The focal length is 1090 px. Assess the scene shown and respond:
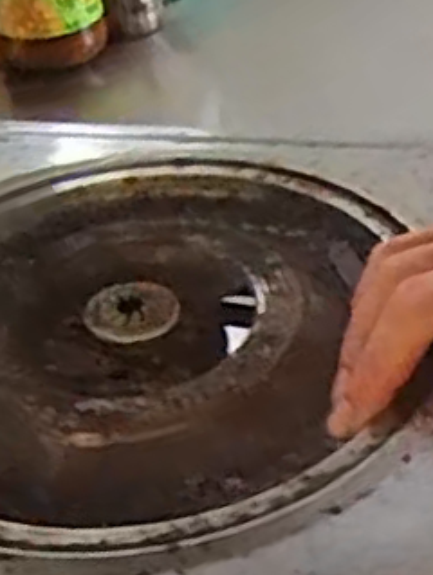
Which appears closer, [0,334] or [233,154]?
[0,334]

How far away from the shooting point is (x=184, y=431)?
0.362 metres

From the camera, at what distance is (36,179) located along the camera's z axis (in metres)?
0.504

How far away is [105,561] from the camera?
1.037 ft

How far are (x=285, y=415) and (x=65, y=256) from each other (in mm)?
130

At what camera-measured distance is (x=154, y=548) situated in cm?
31.8

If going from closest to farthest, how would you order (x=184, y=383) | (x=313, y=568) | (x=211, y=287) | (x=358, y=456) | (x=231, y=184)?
(x=313, y=568) < (x=358, y=456) < (x=184, y=383) < (x=211, y=287) < (x=231, y=184)

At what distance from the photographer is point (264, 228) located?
1.549 feet

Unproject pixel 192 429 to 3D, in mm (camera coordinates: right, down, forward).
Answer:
(-8, 48, 363)

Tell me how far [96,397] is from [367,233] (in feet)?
0.465

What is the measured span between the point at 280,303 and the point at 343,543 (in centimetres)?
11.5

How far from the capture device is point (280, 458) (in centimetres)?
36.1

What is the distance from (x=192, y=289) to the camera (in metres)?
0.430

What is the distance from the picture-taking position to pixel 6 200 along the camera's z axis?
491mm

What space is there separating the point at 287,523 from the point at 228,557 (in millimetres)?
22

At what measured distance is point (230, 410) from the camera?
0.368 m

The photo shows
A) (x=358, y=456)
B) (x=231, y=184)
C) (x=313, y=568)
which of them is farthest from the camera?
(x=231, y=184)

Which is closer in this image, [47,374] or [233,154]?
[47,374]

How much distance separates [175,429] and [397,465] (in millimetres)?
76

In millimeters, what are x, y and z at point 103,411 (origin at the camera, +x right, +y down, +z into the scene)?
(-38, 42, 367)

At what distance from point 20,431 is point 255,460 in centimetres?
8.0

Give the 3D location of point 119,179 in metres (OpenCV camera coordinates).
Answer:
(-0.043, -0.048, 0.500)

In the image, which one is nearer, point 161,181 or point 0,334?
point 0,334
